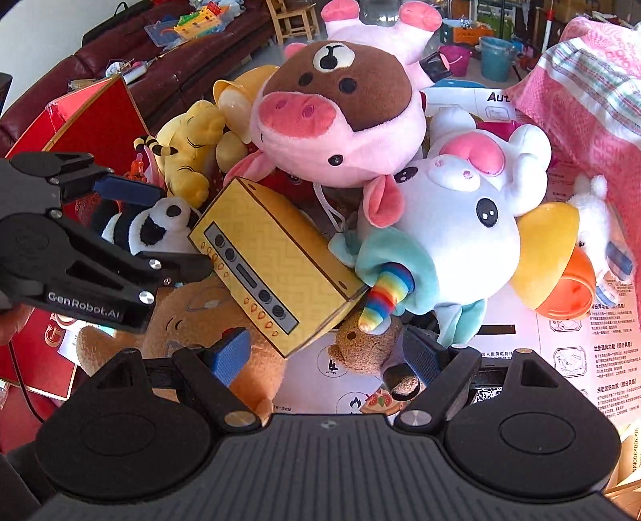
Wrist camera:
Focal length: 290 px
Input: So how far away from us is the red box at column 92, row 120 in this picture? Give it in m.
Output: 0.321 meters
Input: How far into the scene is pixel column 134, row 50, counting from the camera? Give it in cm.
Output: 140.2 centimeters
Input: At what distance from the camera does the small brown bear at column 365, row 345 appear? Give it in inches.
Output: 8.0 inches
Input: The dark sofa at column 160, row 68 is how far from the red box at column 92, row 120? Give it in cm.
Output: 147.7 centimeters
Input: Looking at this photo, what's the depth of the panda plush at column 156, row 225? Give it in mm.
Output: 216 millimeters
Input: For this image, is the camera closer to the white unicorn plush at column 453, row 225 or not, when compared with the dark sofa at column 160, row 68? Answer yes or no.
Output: yes
